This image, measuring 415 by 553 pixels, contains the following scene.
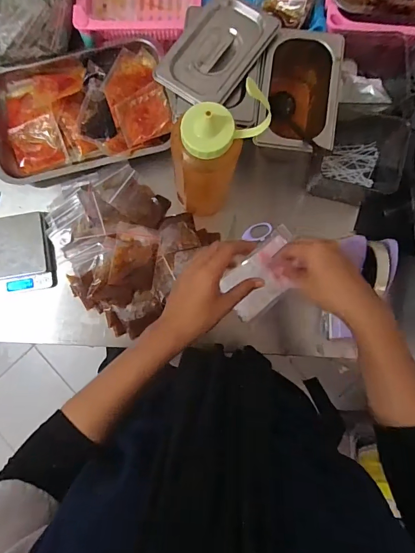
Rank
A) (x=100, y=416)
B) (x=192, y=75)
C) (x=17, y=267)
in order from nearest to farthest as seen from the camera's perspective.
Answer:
(x=100, y=416)
(x=192, y=75)
(x=17, y=267)

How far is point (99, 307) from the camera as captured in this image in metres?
0.566

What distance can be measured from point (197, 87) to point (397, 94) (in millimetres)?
308

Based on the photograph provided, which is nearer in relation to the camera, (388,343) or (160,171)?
(388,343)

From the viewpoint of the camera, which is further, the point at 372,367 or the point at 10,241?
the point at 10,241

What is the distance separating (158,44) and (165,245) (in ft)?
1.099

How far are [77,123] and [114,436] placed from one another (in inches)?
19.19

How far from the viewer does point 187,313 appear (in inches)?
15.83

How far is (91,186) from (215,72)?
0.244 metres

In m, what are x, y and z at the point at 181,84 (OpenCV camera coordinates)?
(-0.036, -0.261, 0.502)

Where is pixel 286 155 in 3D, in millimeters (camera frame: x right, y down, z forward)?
(134, -210, 653)

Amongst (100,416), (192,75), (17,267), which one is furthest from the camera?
(17,267)

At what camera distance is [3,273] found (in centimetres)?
56.4

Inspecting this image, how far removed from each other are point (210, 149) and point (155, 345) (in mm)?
217

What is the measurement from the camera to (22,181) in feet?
1.925

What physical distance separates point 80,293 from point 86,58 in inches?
15.10

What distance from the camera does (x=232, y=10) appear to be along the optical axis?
0.512 m

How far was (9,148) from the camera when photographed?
1.919ft

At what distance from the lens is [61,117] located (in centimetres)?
58.1

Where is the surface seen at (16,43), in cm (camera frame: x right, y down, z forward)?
(-28.7, -35.1, 53.9)

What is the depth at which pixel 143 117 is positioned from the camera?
0.585 meters

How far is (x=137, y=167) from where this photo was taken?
59.4cm

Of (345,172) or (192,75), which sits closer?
(192,75)
